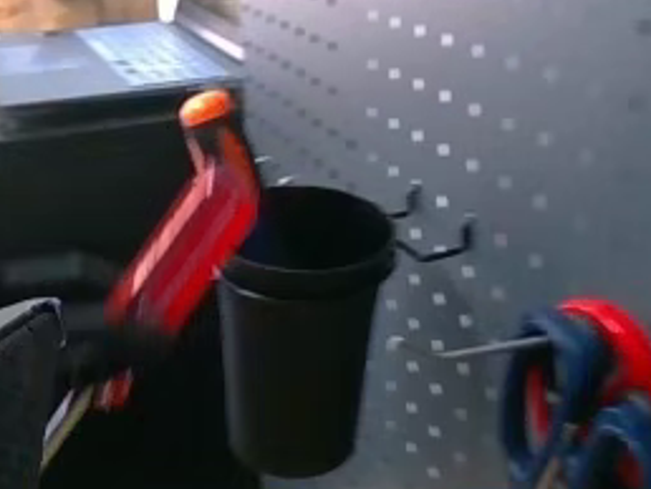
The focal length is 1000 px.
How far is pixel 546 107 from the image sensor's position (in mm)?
379

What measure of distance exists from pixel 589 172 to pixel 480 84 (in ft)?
0.262

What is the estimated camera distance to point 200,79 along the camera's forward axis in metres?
0.926

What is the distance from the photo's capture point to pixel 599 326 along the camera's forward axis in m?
0.349

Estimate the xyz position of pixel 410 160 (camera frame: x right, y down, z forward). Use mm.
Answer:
(42, -42, 497)

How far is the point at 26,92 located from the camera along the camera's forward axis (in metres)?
0.905

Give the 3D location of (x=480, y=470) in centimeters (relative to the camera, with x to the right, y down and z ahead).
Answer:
(7.7, 11.2, 49.1)

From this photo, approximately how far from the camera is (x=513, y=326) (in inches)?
16.88

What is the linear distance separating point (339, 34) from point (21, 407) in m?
0.484

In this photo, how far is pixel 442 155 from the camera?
0.464 m

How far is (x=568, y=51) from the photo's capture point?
0.359 meters

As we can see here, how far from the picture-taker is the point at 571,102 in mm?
362

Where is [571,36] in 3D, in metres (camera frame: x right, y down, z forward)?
(0.088, -0.074, 0.356)

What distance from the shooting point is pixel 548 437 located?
14.26 inches
